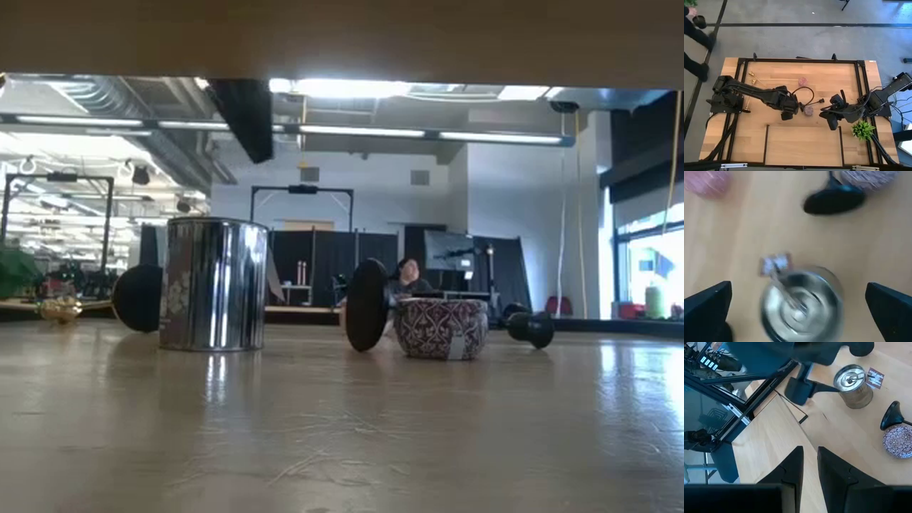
Determine the lateral and vertical displacement of the end effector required to align it with the shiny silver round holder at <800, 310> in the gripper frame. Measure in cm. A rough figure will do. Say it as you would aloud.
One centimetre right, four centimetres down

Quick check: fingertips to the shiny silver round holder at <800, 310>, along the approach axis, how far, in cm? A rough figure will do. Say it as you would aloud.
Four centimetres

